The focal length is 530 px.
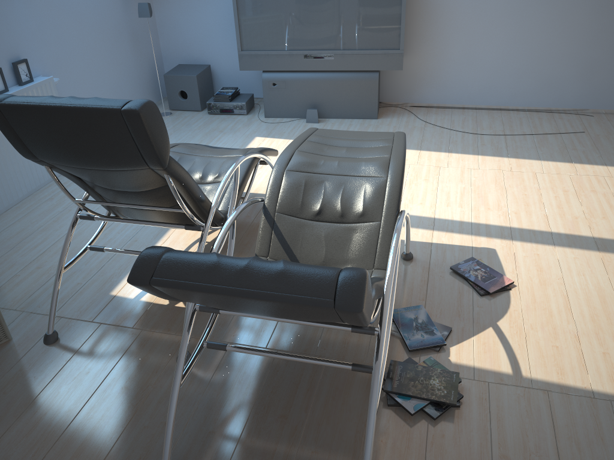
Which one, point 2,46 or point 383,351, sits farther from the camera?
point 2,46

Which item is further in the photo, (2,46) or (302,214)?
(2,46)

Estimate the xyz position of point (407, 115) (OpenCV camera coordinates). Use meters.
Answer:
(1.06, -1.20, 5.61)

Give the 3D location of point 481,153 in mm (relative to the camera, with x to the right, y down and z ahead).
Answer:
(1530, -677, 4670)

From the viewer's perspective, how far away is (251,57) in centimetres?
549

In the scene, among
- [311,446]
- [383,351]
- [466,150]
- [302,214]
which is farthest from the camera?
[466,150]

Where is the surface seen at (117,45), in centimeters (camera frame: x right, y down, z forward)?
(-194, -190, 546)

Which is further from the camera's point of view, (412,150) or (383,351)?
(412,150)

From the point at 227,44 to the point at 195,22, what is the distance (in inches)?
17.0

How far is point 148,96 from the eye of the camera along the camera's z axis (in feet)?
20.0

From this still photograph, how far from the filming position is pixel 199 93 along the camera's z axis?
595cm

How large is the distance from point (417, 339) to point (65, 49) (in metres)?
4.04

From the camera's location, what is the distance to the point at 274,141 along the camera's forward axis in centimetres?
514

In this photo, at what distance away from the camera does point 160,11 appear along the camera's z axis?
19.8ft

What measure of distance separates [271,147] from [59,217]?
1.96 meters

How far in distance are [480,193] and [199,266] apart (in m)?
2.91

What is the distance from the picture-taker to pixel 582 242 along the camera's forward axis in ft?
11.0

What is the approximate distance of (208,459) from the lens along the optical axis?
212 centimetres

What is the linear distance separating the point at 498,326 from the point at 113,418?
1.90 metres

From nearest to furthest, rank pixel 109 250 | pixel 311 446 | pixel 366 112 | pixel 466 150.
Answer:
pixel 311 446, pixel 109 250, pixel 466 150, pixel 366 112

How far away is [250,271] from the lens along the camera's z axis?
159 cm

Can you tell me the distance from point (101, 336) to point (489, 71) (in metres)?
4.57

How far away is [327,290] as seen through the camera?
1515mm
